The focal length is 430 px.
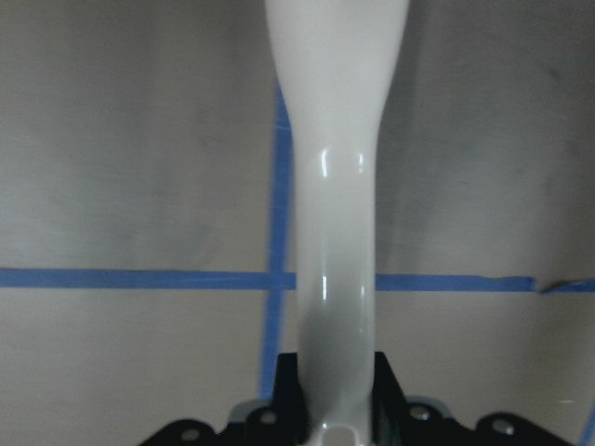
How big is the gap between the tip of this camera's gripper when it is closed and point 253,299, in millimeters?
74

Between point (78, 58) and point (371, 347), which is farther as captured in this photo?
point (78, 58)

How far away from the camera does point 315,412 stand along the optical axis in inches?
5.12

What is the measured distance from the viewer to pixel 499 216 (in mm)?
231

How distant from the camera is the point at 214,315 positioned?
0.720 ft

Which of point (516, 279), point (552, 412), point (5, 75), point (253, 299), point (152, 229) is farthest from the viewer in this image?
point (552, 412)

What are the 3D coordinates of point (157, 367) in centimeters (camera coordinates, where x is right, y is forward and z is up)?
(-7.6, 22.4, -7.7)

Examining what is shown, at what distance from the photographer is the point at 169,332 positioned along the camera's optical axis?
21.8cm

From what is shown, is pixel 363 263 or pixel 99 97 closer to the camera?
pixel 363 263

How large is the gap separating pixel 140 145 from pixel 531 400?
29.1 centimetres

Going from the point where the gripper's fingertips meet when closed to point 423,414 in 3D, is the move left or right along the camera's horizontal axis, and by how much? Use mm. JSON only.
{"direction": "right", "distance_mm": 21}

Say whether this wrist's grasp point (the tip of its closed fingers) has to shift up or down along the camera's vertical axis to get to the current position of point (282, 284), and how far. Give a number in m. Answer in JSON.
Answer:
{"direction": "up", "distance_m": 0.027}

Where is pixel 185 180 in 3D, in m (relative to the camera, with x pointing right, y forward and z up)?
(-0.053, 0.192, 0.018)

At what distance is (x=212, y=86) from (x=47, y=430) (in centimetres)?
19.8

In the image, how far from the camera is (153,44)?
0.561 ft

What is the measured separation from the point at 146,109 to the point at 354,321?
0.123 m

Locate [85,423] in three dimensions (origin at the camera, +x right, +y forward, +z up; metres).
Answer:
(-0.116, 0.228, -0.108)

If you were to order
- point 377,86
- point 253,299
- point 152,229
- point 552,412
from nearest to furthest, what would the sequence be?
point 377,86 < point 152,229 < point 253,299 < point 552,412

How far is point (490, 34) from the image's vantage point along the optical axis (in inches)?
7.69

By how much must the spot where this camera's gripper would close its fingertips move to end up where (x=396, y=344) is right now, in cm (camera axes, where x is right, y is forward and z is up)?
(4.3, 8.9, -1.2)

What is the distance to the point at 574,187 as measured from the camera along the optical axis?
9.20 inches

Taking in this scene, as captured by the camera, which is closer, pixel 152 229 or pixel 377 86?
pixel 377 86

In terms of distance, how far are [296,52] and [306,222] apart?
0.046 meters

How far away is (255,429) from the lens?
107 millimetres

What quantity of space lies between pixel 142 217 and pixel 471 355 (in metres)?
0.207

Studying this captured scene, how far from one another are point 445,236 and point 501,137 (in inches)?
2.24

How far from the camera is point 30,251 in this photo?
190 millimetres
